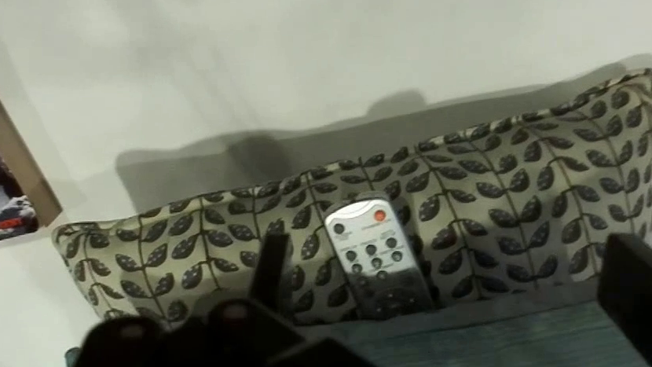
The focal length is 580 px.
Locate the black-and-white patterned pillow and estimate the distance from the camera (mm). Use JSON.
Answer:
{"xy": [518, 223], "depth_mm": 395}

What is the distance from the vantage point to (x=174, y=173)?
0.52 meters

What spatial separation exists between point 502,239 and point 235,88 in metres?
0.25

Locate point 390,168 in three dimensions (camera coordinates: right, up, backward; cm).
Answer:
(4.8, 1.1, -42.6)

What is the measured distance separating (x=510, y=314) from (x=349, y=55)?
0.25 metres

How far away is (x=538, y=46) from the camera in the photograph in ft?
1.53

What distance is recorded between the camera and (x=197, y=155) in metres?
0.51

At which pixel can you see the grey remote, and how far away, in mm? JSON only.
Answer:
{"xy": [370, 243], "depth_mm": 372}

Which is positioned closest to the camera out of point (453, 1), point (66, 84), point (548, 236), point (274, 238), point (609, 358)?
point (274, 238)

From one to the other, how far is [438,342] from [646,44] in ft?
1.05

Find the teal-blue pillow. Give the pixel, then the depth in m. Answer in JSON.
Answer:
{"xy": [495, 352], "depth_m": 0.297}

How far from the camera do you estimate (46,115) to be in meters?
0.50

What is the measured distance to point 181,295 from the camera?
0.40 metres

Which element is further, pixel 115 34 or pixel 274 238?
pixel 115 34

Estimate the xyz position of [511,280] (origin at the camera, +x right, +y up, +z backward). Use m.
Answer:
(0.129, -0.068, -0.396)

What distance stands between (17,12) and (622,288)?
1.596ft

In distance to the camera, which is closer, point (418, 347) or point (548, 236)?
point (418, 347)

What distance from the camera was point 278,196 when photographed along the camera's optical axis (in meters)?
0.43

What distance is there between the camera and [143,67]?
482 mm

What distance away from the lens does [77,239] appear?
41.8 centimetres
